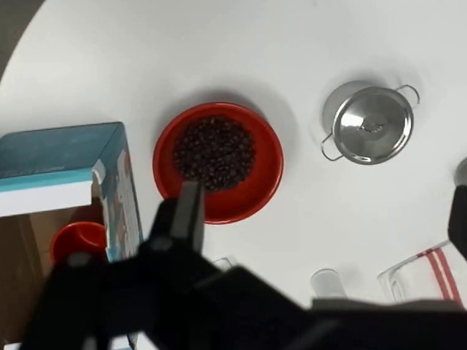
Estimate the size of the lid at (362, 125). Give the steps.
Real size ~ 9.6 cm
Edge pixels: (333, 125), (412, 125)
Size in the image = 412 - 333 = 79 px
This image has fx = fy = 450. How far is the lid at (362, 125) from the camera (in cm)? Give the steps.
Distance from the camera = focal length * real size / size in the image = 450 * 9.6 / 79 = 54.7 cm
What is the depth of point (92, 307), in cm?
9.2
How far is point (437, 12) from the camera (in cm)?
58.4
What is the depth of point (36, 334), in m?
0.085
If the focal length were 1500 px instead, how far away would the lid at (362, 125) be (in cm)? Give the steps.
Distance from the camera = focal length * real size / size in the image = 1500 * 9.6 / 79 = 182.3 cm
